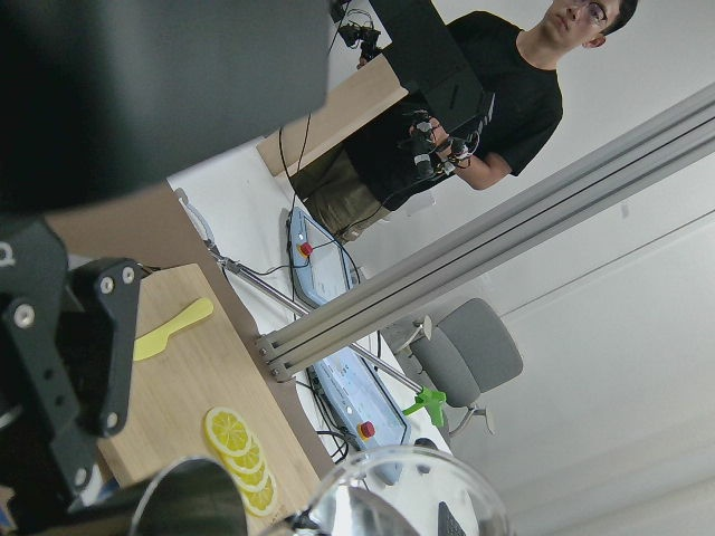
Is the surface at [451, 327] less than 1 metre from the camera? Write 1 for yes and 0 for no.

0

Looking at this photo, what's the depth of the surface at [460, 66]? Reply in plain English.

Depth: 1.159 metres.

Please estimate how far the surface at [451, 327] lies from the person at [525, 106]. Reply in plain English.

That's roughly 1.191 metres.

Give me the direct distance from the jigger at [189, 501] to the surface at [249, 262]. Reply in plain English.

It comes to 0.891 metres.

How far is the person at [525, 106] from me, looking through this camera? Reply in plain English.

It's 1.516 metres away.

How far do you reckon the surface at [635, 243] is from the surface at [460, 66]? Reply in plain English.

1.586 metres or so.

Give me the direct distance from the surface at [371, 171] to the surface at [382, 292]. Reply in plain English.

Around 1.046 metres.

